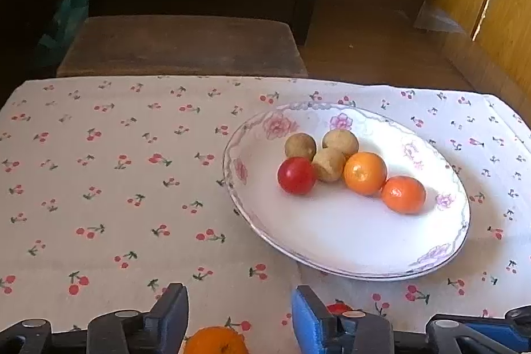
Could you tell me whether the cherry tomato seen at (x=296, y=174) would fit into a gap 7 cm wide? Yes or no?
yes
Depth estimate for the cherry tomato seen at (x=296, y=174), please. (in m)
0.30 m
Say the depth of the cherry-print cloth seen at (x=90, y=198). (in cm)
30 cm
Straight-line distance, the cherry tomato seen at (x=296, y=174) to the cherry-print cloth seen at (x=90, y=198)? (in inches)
6 in
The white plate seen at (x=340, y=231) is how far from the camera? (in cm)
30 cm
